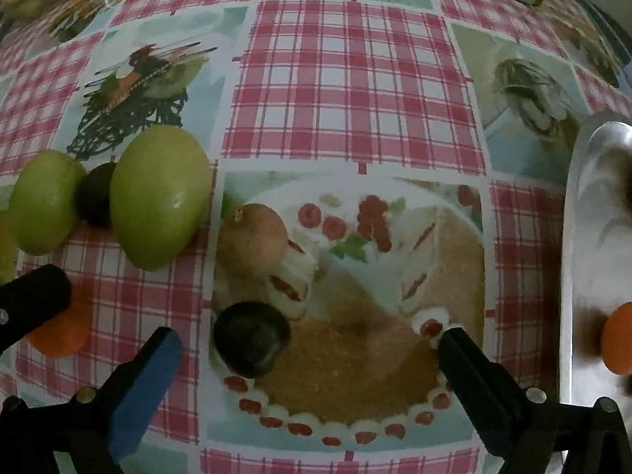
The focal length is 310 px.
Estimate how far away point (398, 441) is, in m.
0.103
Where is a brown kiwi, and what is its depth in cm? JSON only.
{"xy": [252, 239], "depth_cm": 10.0}
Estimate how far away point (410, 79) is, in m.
0.137
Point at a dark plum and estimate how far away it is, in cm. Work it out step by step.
Position in the image: (252, 338)
Endpoints: (217, 315), (278, 356)
Span in the image = √((278 − 217)² + (356 − 315)²) = 73 px
True span ≈ 2.5 cm
Distance = focal length × true span / span in the image = 310 × 2.5 / 73 = 10.6 cm
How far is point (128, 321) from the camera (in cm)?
11.4
